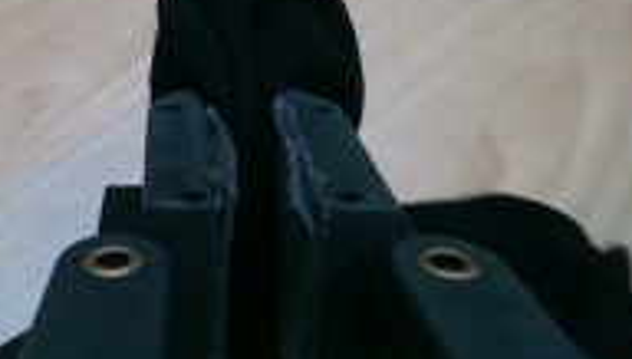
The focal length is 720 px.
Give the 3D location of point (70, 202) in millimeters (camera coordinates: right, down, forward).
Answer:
(-65, 7, 184)

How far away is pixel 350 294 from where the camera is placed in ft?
0.268

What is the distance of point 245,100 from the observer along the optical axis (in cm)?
10.8

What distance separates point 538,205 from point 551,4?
0.306ft

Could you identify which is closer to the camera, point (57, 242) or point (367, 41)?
point (57, 242)

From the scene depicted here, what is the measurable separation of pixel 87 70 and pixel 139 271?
0.510 ft

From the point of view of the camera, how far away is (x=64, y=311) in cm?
6.2

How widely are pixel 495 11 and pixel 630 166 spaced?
68 mm

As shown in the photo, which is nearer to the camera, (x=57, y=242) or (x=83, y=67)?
(x=57, y=242)

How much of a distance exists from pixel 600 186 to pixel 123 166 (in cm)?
14.1

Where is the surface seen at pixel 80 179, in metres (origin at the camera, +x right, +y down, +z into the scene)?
(-0.064, 0.000, 0.189)

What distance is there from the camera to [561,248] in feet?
0.688

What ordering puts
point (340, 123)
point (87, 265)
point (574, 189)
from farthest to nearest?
point (574, 189)
point (340, 123)
point (87, 265)

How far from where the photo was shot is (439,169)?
0.221m

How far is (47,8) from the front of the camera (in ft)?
0.715

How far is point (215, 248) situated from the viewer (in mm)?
79

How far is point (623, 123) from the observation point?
0.249 metres

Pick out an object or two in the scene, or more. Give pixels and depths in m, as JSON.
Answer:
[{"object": "sock", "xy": [261, 44], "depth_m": 0.121}]
